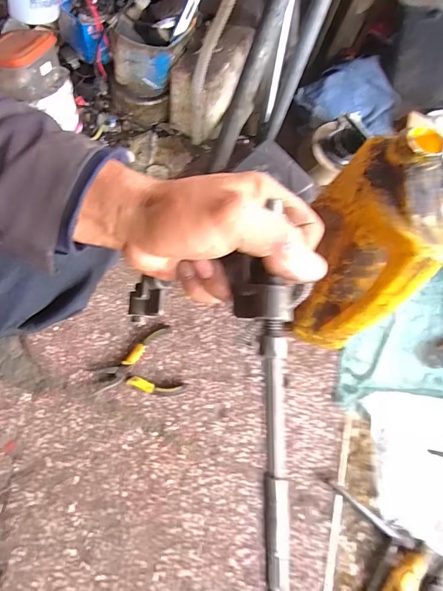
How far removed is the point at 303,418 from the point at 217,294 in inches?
18.34

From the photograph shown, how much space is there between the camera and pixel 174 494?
24.01 inches

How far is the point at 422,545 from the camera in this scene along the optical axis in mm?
631

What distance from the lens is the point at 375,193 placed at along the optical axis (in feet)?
1.54

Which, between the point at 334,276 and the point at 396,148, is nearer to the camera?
the point at 396,148

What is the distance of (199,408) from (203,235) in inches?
18.94

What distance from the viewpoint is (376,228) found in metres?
0.45

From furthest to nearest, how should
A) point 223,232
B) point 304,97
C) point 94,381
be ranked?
point 304,97, point 94,381, point 223,232

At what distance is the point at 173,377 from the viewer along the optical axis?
0.64 metres

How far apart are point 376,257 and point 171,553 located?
1.517ft

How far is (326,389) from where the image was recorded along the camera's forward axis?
67.8cm

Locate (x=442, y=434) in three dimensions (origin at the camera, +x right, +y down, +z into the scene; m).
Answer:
(0.294, 0.172, 0.683)

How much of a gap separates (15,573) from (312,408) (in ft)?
1.50

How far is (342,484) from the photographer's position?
2.131 ft

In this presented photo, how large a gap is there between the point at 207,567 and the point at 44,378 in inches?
12.76

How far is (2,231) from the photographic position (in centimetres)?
23.0

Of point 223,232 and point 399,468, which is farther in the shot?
point 399,468

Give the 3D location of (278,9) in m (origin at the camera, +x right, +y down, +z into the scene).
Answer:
(0.084, -0.410, 0.486)

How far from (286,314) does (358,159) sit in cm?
37.4

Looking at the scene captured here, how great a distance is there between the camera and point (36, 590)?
55.8 cm

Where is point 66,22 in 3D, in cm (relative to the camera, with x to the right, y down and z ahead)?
(-28.2, -50.1, 56.0)

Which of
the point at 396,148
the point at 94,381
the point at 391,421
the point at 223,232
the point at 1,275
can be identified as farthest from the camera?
the point at 391,421

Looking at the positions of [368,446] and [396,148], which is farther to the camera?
[368,446]
